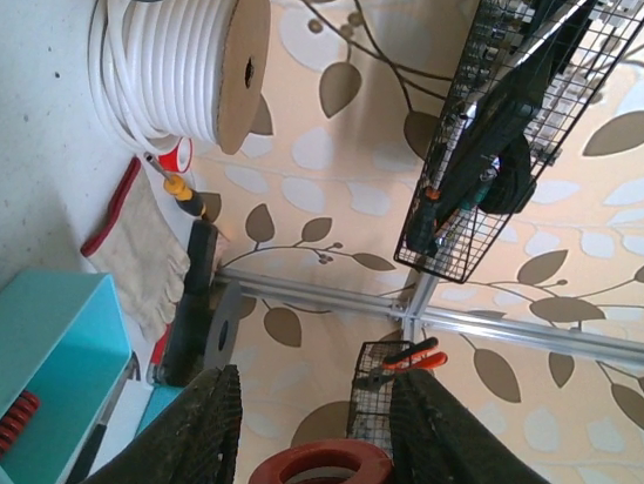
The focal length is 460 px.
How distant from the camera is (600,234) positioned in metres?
0.694

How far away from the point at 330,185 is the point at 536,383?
1.881ft

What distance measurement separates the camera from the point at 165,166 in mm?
553

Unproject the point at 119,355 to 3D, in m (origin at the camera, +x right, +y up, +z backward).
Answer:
(-0.183, -0.102, -0.409)

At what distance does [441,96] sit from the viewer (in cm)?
55.6

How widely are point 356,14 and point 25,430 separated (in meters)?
0.497

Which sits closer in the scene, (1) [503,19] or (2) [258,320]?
(1) [503,19]

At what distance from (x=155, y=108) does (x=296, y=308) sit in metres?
0.607

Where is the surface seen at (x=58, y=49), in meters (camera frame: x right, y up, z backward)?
(-0.211, 0.153, -0.357)

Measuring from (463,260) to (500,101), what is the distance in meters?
0.252

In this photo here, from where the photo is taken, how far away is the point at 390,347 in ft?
2.696

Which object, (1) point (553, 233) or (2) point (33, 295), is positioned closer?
(2) point (33, 295)

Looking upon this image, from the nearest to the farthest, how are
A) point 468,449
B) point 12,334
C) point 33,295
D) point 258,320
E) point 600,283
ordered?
1. point 468,449
2. point 12,334
3. point 33,295
4. point 600,283
5. point 258,320

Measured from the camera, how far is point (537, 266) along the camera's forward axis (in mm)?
778

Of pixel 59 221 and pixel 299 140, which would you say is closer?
pixel 59 221

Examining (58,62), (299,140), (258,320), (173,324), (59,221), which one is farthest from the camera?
(258,320)

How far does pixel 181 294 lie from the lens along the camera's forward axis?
0.667 metres

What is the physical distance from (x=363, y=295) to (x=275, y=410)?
0.934 feet

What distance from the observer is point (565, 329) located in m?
0.920

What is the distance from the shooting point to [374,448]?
0.099m

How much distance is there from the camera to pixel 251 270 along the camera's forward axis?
0.945 meters

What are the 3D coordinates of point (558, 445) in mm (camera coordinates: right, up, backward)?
(425, -365, -824)

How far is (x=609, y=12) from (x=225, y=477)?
0.435 m
